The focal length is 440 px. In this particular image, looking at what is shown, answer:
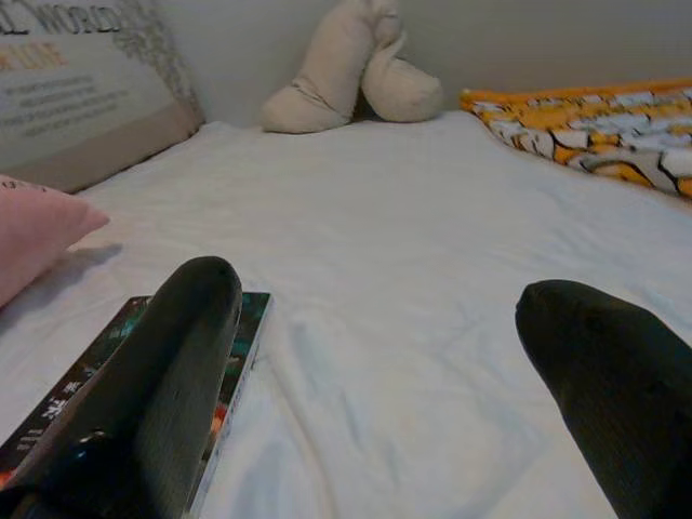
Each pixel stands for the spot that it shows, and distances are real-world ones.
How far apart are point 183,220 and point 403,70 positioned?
27.45 inches

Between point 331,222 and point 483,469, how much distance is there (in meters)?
0.380

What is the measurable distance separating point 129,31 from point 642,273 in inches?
43.43

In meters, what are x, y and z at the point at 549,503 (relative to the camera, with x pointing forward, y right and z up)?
(0.232, 0.109, -0.131)

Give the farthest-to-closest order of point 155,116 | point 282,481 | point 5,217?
point 155,116 > point 5,217 > point 282,481

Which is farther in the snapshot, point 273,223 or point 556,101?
point 556,101

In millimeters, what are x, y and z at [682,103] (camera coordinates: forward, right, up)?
(957, 742, 339)

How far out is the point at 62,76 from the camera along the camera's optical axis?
2.523 feet

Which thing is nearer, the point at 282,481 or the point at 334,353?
the point at 282,481

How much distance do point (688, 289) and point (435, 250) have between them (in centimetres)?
22.8

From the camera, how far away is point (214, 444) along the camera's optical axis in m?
0.271

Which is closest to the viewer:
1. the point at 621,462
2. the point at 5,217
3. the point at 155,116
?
the point at 621,462

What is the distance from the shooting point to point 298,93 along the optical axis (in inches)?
42.41

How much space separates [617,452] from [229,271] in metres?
0.083

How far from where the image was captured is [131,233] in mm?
590

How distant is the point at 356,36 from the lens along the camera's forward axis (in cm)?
103.7

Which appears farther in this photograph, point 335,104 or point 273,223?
point 335,104

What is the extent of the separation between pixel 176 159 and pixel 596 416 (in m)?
0.984

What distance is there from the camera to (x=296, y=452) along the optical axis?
0.267m

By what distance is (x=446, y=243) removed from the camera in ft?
1.631

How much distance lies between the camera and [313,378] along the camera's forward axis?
31.8 cm

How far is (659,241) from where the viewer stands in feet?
1.477

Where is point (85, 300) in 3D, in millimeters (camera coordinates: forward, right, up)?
(438, -261, -43)
